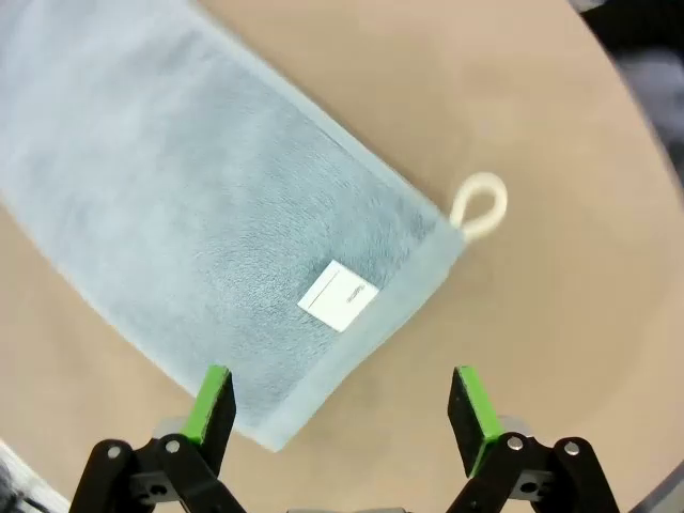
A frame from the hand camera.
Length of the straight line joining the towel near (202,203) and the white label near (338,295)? 8.9 centimetres
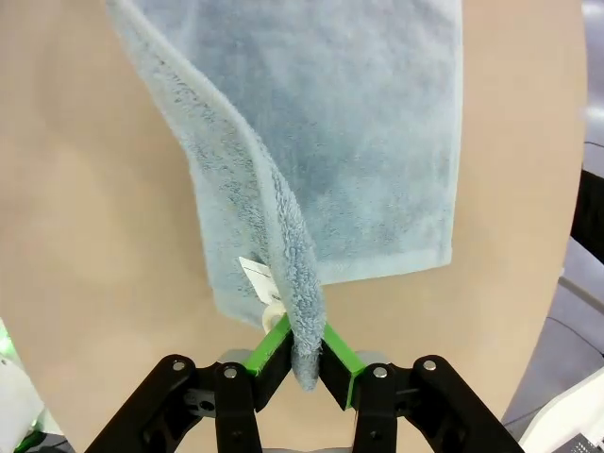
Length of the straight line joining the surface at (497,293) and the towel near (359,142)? 21.5 centimetres
